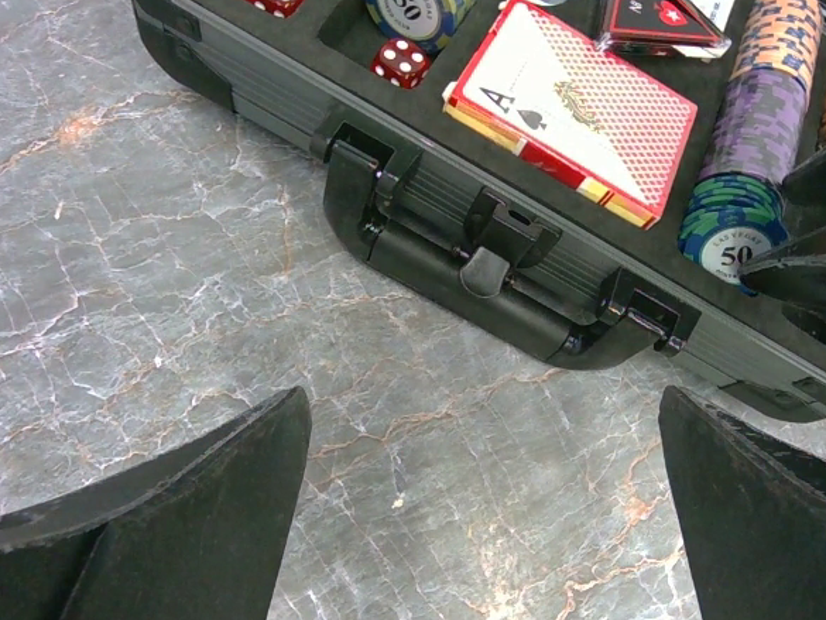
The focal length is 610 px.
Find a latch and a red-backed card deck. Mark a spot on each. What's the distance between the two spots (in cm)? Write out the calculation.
Latch: at (510, 240), depth ≈ 22.3 cm
Red-backed card deck: at (547, 93), depth ≈ 23.1 cm
Offset across the image ≈ 5.9 cm
Depth offset = 23.1 − 22.3 = 0.8 cm
Distance = √(offset across the image² + depth offset²) = √(5.9² + 0.8²) = 6.0 cm
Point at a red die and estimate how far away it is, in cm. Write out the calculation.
Pixel: (401, 61)
Edge pixels: (380, 50), (423, 75)
Size in the image = √((423 − 380)² + (75 − 50)²) = 50 px
Actual size ≈ 1.8 cm
Depth = focal length × actual size ÷ size in the image = 610 × 1.8 ÷ 50 = 22.0 cm
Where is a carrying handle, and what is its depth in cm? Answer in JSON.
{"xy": [643, 322], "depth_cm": 22.7}
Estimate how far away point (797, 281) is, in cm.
21.2
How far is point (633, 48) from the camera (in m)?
0.25
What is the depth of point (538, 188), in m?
0.23
